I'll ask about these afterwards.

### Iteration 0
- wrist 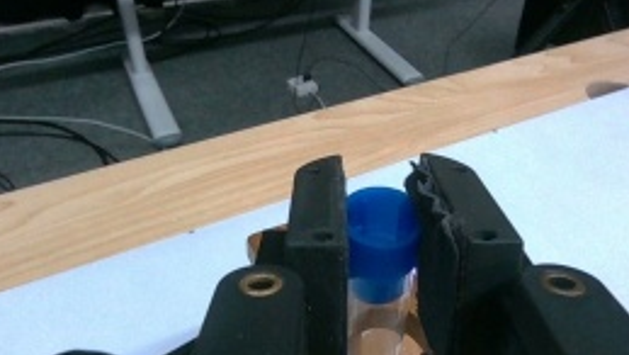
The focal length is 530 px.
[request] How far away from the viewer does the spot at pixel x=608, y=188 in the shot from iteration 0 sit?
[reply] Approx. 29.3 cm.

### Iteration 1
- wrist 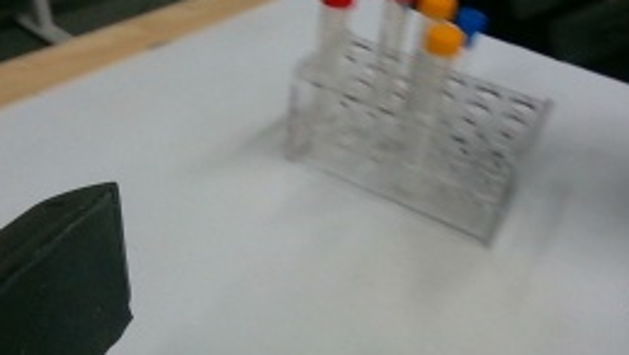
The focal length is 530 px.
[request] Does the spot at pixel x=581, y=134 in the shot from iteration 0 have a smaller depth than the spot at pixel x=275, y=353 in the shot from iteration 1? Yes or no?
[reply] No.
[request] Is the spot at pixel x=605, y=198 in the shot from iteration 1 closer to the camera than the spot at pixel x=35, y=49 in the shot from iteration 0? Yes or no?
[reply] Yes.
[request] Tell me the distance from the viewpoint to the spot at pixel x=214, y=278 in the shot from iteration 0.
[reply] Approx. 23.8 cm.
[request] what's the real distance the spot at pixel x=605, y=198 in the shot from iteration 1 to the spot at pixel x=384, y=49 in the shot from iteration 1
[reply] Approx. 19.8 cm.
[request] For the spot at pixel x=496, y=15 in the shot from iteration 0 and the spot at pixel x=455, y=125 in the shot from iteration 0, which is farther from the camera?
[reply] The spot at pixel x=496, y=15 in the shot from iteration 0.
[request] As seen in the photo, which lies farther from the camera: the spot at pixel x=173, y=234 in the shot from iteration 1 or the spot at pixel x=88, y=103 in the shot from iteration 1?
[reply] The spot at pixel x=88, y=103 in the shot from iteration 1.
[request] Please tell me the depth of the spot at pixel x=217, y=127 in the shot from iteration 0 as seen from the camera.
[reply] Approx. 139.3 cm.
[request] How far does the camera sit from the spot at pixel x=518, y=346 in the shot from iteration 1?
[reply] Approx. 27.6 cm.
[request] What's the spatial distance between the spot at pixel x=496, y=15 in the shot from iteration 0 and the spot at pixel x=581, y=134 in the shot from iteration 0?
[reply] Approx. 183.1 cm.
